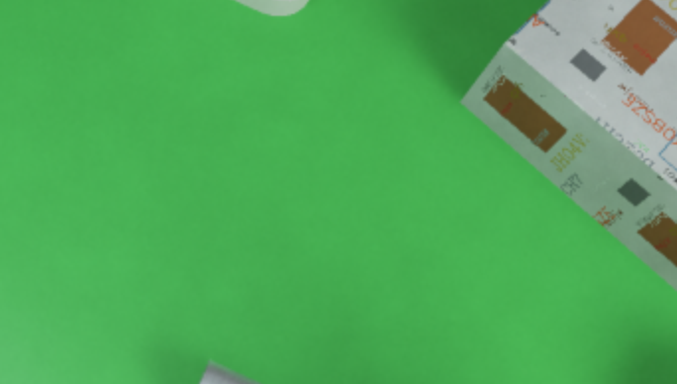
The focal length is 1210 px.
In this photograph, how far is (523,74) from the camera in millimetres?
644

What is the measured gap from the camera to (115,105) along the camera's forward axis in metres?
0.634

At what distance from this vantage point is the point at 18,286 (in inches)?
22.78

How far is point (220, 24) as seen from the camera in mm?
673

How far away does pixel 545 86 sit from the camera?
639 millimetres

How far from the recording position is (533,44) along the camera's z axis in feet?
2.105
